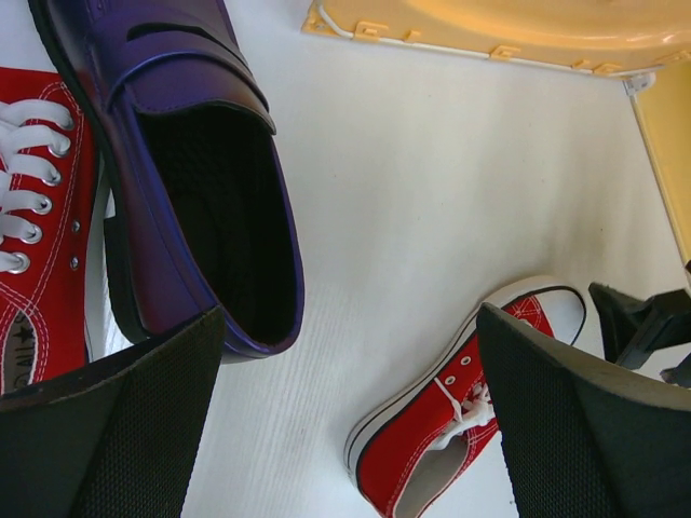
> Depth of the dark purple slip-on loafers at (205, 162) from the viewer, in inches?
9.7 inches
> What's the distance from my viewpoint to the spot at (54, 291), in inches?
8.2 inches
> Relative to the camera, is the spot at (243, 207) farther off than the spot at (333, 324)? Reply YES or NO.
NO
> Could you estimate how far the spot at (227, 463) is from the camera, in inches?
11.8 inches
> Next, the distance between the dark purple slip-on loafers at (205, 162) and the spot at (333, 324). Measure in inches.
5.9 inches
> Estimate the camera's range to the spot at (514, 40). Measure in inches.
13.5 inches
